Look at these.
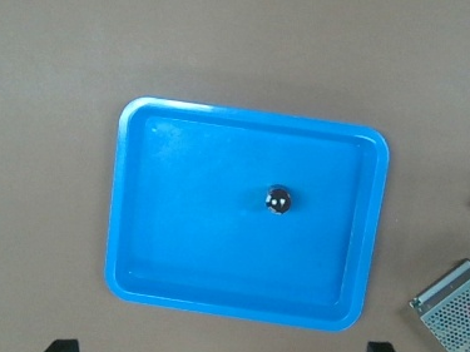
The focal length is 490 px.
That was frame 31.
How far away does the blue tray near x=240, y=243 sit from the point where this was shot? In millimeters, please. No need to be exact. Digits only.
637
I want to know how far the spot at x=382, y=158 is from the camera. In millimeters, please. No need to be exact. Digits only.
586
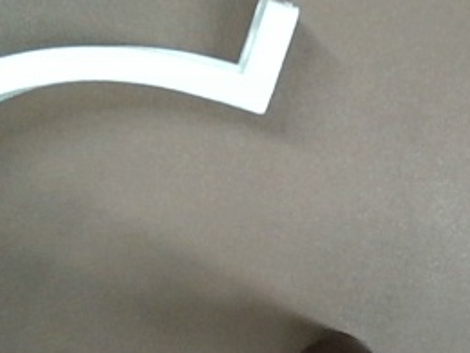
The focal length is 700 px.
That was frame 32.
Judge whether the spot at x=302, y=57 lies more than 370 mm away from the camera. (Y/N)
N
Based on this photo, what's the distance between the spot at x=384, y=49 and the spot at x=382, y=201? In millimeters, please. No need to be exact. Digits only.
41
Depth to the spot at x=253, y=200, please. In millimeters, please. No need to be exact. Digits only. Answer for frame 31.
629
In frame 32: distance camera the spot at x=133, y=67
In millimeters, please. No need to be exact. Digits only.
157
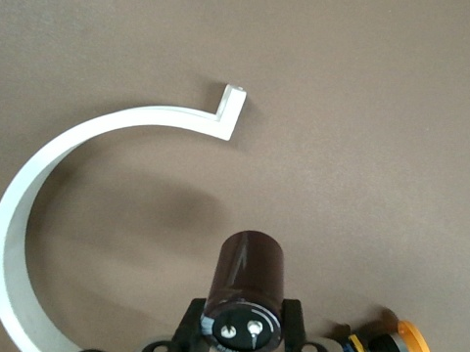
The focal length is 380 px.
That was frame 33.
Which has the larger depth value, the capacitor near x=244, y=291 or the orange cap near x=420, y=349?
orange cap
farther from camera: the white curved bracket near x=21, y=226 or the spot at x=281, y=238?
spot at x=281, y=238
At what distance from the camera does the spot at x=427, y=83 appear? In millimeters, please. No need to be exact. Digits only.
223
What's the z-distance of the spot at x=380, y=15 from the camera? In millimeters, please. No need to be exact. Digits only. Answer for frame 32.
184
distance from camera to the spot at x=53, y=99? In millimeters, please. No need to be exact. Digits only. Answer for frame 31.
629
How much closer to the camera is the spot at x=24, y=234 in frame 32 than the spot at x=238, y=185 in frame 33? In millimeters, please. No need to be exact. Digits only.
31
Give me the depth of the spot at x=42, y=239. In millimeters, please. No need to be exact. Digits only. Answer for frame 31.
652
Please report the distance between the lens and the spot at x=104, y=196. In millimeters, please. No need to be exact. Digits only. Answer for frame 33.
205
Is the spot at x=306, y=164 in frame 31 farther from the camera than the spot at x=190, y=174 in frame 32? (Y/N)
Y
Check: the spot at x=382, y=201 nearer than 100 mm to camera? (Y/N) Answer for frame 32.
N
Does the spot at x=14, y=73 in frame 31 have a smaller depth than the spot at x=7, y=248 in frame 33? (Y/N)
N
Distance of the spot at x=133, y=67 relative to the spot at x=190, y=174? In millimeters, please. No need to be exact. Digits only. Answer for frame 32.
38
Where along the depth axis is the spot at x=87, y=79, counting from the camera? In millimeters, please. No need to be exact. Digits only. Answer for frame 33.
195
